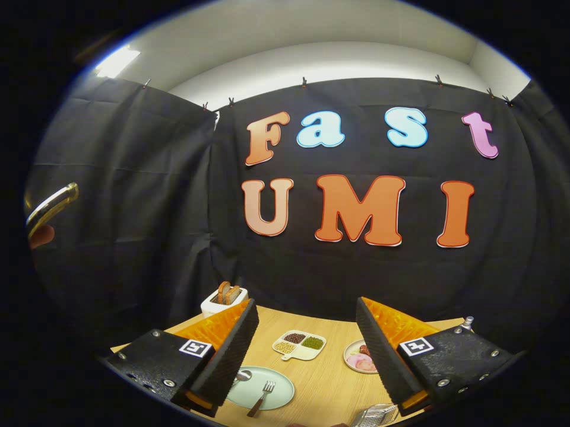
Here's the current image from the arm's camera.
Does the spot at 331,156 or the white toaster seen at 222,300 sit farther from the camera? spot at 331,156
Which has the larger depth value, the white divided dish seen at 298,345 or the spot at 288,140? spot at 288,140
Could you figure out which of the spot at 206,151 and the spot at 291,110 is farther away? spot at 206,151
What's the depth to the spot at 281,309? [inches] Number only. 37.3
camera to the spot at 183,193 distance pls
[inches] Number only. 38.2
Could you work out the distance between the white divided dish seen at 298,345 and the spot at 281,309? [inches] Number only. 17.5
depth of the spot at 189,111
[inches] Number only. 38.4
